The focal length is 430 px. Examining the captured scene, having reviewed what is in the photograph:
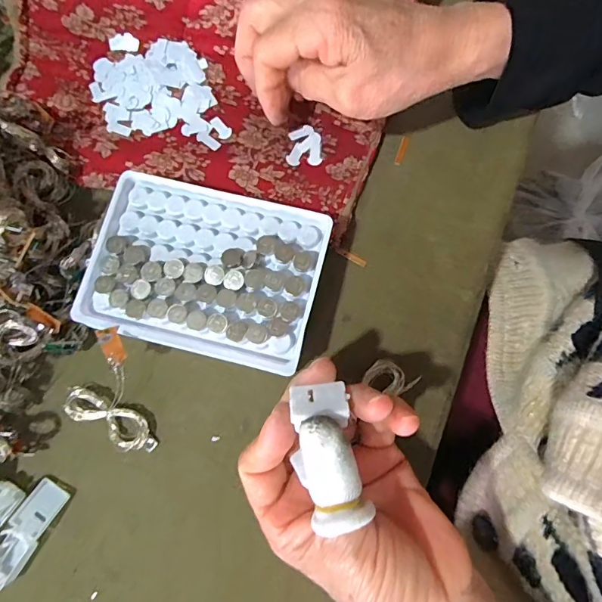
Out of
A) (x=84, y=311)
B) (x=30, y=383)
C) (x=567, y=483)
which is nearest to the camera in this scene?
(x=567, y=483)

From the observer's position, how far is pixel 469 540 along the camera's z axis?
305 mm

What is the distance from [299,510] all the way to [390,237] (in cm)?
17.6

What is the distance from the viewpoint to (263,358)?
241 millimetres

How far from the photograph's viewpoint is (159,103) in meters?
0.30

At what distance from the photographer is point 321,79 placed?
0.24 m

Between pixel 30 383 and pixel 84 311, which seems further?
pixel 30 383

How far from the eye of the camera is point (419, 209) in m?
0.29

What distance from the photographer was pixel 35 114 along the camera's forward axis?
29.2cm

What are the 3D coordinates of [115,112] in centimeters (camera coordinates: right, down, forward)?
(-12.9, -13.1, 30.0)

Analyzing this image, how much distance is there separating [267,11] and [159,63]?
100 mm

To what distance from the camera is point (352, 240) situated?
0.29 meters

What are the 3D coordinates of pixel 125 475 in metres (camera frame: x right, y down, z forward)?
(-0.104, 0.103, 0.256)

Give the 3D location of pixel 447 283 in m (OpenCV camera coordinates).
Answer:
(0.096, -0.011, 0.283)

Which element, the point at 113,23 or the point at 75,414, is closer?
the point at 75,414

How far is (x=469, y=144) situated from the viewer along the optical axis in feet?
0.99

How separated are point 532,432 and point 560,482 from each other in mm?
78

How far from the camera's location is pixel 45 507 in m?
0.25

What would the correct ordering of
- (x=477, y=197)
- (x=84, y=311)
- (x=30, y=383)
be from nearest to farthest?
(x=84, y=311) → (x=30, y=383) → (x=477, y=197)

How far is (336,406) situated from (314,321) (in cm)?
8.6

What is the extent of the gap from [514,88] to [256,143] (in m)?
0.17

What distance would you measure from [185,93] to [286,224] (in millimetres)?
130

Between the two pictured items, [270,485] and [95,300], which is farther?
[95,300]
